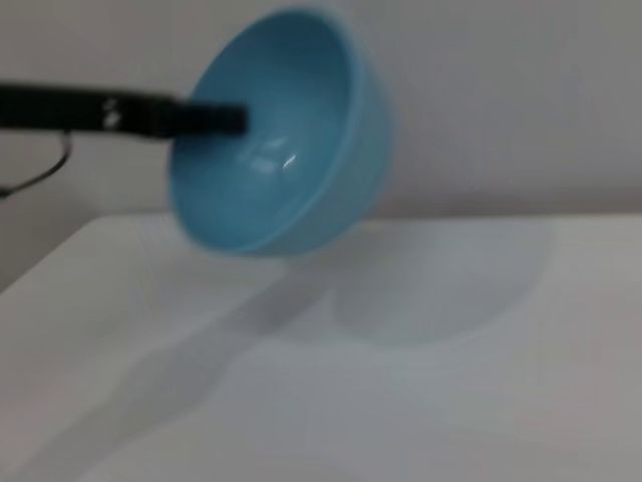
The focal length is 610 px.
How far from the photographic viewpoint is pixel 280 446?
1.164 ft

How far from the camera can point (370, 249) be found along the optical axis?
50.2 centimetres

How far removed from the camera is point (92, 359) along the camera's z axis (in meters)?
0.54

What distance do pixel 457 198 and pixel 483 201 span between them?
2.0 centimetres

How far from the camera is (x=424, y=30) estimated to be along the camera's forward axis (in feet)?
1.35

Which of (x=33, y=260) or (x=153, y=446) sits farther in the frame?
(x=33, y=260)

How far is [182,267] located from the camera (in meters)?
0.62

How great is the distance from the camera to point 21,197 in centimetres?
82.1

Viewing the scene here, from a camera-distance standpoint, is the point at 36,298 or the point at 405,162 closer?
the point at 405,162

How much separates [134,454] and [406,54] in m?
0.33

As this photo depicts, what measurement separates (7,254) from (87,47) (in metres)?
0.49

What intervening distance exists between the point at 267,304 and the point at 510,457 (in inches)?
9.91

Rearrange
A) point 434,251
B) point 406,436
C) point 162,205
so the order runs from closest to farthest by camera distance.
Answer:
point 406,436 < point 434,251 < point 162,205

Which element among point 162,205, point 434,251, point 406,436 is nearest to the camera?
point 406,436

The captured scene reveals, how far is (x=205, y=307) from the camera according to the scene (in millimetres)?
532

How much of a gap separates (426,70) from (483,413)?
0.24 metres

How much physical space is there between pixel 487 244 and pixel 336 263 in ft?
0.41

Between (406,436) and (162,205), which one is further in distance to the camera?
(162,205)

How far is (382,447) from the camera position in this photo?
323mm

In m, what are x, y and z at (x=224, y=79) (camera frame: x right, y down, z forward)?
(-0.065, -0.101, 0.380)

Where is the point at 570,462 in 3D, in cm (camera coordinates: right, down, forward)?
(10.8, 9.8, 27.4)

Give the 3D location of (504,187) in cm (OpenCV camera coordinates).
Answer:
(13.2, -4.1, 45.8)

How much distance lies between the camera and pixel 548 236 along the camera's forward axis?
1.374ft
